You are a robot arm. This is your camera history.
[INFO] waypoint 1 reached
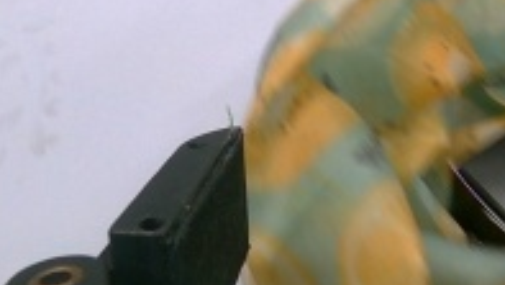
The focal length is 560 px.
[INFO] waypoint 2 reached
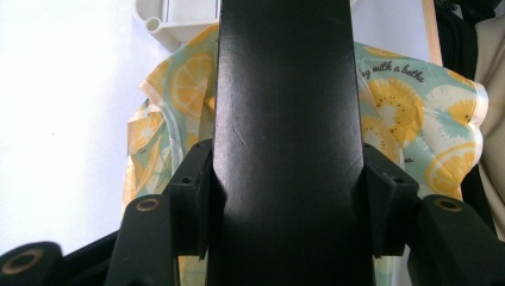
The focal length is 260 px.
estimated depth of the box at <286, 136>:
0.087 m.
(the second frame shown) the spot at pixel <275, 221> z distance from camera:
0.081 m.
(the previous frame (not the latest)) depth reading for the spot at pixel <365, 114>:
0.162 m.
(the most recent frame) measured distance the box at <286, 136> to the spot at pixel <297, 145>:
0.005 m.
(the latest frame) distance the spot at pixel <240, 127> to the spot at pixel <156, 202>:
0.036 m.
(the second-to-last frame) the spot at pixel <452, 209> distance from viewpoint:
0.156 m.
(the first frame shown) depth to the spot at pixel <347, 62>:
0.159 m.
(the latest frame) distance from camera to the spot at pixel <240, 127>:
0.088 m.
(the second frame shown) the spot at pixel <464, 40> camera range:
0.304 m.
